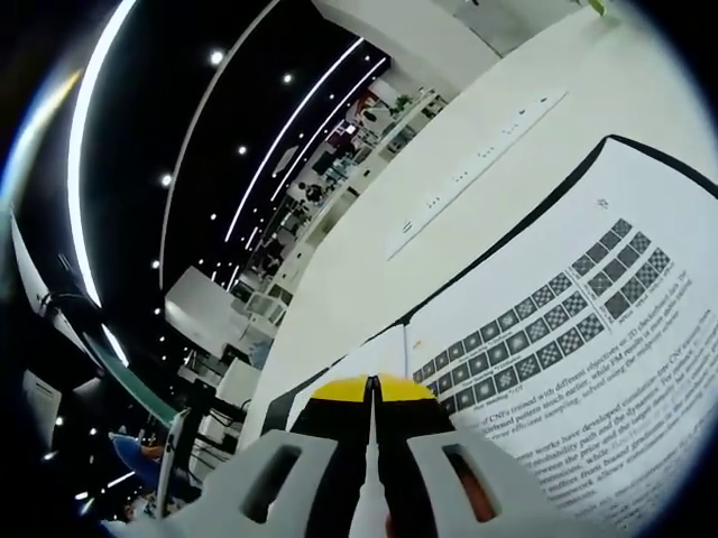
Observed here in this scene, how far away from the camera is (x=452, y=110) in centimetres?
54.0

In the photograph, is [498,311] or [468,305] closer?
[498,311]

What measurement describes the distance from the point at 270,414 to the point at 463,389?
0.330 metres

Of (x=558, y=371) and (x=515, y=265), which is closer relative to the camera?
(x=558, y=371)

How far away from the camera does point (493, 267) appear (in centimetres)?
12.6

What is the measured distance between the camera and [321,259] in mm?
732

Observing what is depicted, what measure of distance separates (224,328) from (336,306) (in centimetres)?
425.2

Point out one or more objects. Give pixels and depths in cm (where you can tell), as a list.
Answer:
- power strip [477, 157]: 24.1 cm
- printed page [583, 371]

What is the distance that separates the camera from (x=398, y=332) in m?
0.171

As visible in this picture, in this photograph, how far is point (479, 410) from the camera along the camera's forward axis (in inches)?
3.18

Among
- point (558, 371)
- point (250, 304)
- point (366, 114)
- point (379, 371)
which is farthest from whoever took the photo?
point (366, 114)

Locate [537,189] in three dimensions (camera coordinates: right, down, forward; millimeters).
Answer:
(122, -60, 130)

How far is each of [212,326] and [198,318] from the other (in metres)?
0.330

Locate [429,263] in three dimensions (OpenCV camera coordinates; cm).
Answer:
(5.4, -0.9, 20.4)

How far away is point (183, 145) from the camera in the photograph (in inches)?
69.56

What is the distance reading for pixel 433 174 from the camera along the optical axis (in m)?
0.337

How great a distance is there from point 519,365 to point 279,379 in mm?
393

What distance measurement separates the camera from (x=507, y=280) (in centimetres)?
11.0
